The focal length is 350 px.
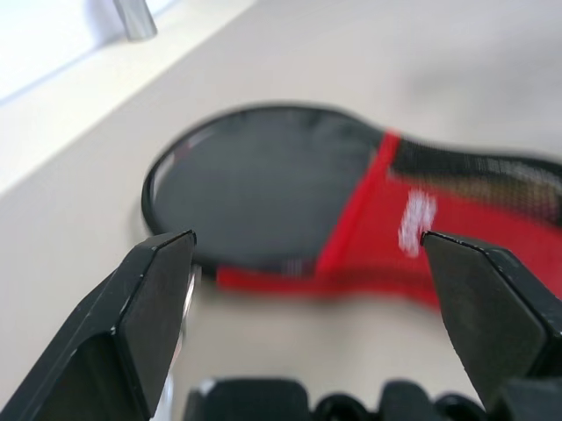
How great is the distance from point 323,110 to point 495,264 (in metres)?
0.263

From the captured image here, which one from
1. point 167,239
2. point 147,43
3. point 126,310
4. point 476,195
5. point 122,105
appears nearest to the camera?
point 126,310

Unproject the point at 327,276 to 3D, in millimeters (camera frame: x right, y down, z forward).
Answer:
(26, 37, 194)

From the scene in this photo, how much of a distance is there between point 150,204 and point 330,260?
14.4 centimetres

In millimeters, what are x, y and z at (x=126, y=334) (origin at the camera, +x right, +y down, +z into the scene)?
(-27, 22, 60)

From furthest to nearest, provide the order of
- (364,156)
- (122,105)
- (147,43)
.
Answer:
(147,43) → (122,105) → (364,156)

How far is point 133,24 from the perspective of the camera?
0.618 metres

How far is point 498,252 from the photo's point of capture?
0.252 feet

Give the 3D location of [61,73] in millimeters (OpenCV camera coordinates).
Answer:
(-355, -224, 557)

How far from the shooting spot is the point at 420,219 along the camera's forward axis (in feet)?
0.669

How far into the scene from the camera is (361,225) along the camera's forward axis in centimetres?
20.9

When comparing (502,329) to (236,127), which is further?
(236,127)

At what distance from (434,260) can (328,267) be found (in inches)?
3.89

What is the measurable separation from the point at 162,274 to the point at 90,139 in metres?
0.364

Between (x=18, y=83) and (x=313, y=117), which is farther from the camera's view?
(x=18, y=83)

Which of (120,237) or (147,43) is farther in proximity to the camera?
(147,43)

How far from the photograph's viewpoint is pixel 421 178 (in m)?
0.237

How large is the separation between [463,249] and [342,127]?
0.748 feet

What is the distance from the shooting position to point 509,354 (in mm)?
67

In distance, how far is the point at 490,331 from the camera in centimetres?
7.2

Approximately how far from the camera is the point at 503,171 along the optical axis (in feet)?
0.752

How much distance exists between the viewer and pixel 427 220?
202 millimetres
